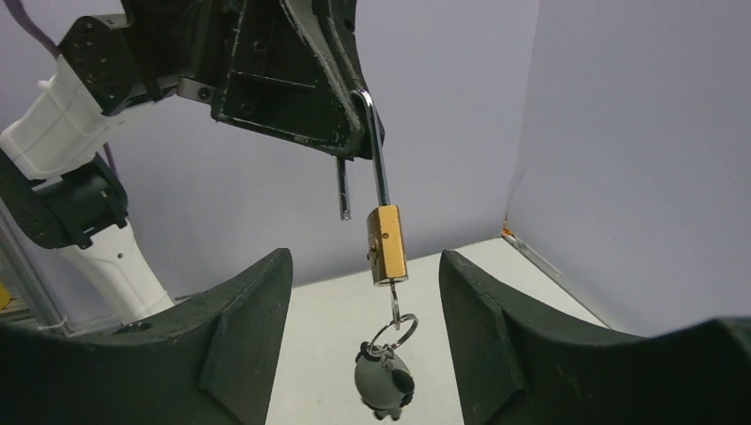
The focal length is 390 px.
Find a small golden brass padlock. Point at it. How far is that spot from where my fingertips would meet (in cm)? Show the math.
Where the fingertips would meet: pixel (364, 259), depth ≈ 14.9 cm
Small golden brass padlock: pixel (387, 243), depth ≈ 13.1 cm
Forward = object depth - fingertip depth = 13.1 - 14.9 = -1.8 cm
Right of the fingertips ≈ 0.8 cm
Down from the fingertips ≈ -0.7 cm
Distance = √(forward² + right² + down²) = √((-1.8)² + 0.8² + (-0.7)²) = 2.1 cm
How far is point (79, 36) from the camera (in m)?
0.26
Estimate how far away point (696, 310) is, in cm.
62.0
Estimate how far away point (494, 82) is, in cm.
84.0
